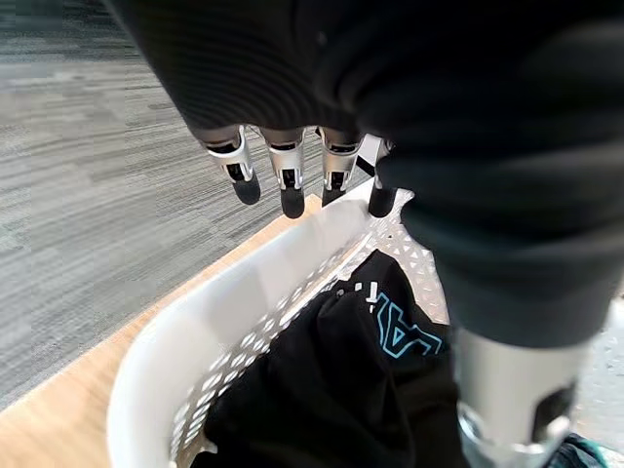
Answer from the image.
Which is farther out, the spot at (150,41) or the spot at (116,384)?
the spot at (116,384)
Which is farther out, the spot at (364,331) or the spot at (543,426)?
the spot at (364,331)
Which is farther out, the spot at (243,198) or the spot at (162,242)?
the spot at (162,242)
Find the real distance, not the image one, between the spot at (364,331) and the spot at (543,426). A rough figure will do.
11 centimetres
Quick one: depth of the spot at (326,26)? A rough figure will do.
5 centimetres
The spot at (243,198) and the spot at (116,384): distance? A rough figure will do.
10 centimetres
